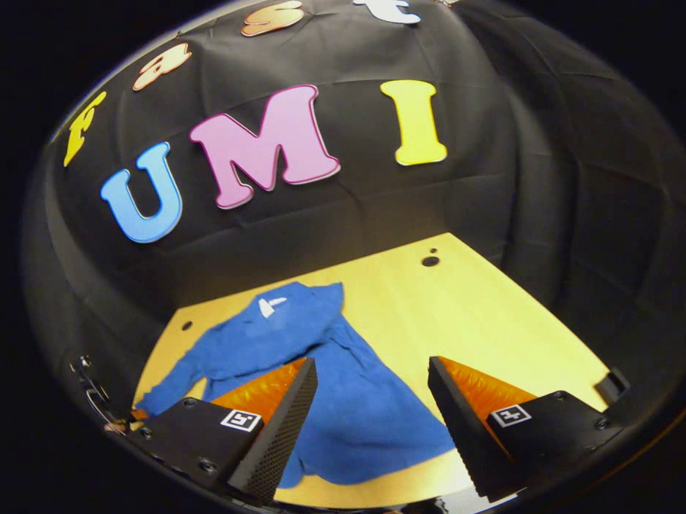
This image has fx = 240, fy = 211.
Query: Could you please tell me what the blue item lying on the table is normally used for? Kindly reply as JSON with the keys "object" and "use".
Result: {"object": "blue garment", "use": "being worn as clothing"}
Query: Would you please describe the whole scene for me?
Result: A blue garment lies on a pale yellow, wood-like tabletop, with the two orange and black fingers of a gripper in the foreground. Behind the table hangs a black cloth-like backdrop decorated with large colourful letters, including a blue U, a pink M and a yellow I. The view is strongly curved, as if taken through a fisheye lens.
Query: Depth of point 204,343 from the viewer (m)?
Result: approximately 0.526 m
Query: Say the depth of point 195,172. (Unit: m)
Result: approximately 0.508 m
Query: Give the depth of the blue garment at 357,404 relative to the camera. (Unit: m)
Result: approximately 0.300 m
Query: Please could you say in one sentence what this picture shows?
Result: A fisheye view from a gripper shows a blue garment on a yellowish table in front of a black backdrop with colourful letters.
